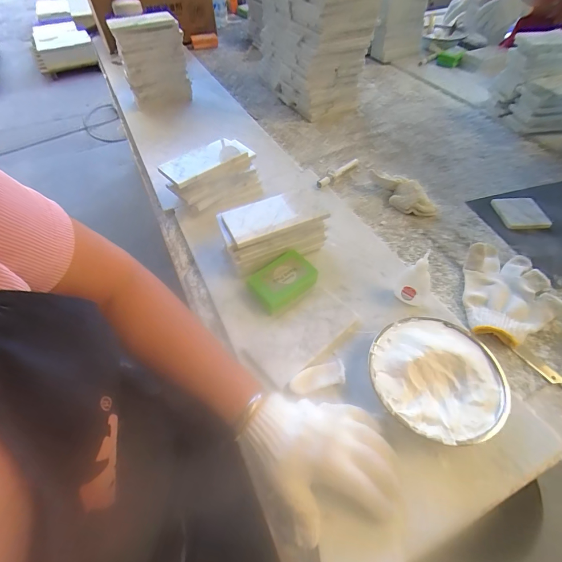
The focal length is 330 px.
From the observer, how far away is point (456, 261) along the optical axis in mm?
547

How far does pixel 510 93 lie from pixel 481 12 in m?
0.518

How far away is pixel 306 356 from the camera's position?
16.68 inches

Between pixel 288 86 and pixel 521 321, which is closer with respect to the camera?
pixel 521 321

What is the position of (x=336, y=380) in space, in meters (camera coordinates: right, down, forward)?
(0.068, 0.122, 0.405)

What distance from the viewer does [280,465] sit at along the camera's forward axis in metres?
0.314

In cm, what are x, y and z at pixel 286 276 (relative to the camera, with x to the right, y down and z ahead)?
(0.9, -0.7, 47.6)

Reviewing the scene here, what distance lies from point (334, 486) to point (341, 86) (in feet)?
2.692

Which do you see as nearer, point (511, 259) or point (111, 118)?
point (511, 259)

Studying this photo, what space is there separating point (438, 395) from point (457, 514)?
11.2 centimetres

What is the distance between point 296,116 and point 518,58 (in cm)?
52.3

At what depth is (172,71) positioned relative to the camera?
759 millimetres

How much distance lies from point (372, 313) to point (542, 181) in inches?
20.31

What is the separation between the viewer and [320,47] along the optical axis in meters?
0.675

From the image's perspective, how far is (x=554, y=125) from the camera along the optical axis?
724mm

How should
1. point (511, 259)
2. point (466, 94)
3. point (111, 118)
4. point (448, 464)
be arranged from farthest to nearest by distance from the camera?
point (111, 118), point (466, 94), point (511, 259), point (448, 464)

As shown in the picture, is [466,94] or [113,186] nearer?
[466,94]

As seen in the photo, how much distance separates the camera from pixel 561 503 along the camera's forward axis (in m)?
0.951

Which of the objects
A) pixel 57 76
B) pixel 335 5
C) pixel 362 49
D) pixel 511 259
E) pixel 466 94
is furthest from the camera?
pixel 57 76

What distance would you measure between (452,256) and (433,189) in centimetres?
17.8

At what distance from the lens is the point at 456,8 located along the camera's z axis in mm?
1141

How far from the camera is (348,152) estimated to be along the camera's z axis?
72.5 centimetres

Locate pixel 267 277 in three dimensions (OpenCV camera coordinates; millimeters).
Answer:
(-20, -5, 479)
